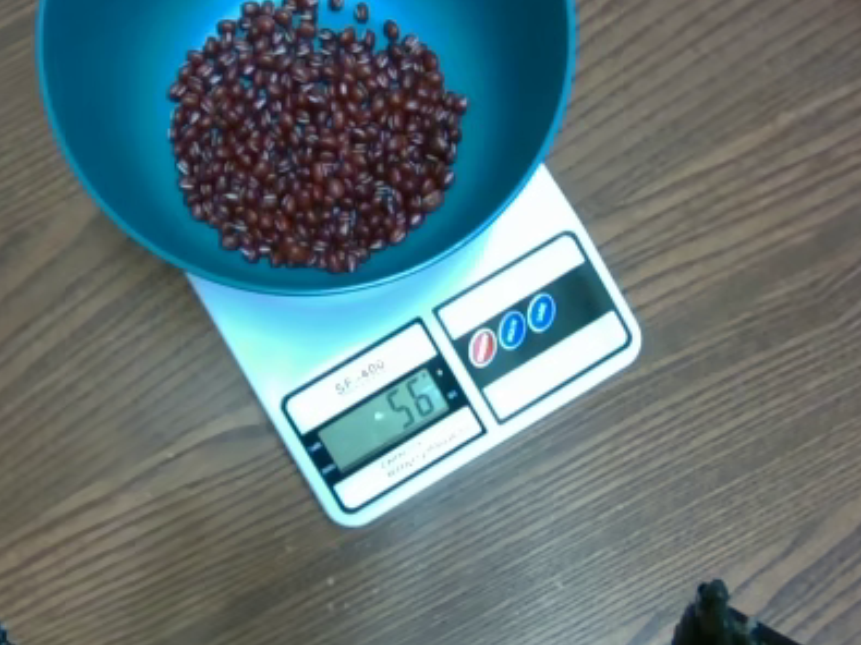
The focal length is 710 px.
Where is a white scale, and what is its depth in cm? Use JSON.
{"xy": [410, 369], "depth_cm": 29.1}
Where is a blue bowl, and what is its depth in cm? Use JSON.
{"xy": [118, 35], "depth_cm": 25.0}
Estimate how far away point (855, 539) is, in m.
0.30
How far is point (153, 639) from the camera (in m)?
0.30
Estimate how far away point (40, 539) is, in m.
0.30
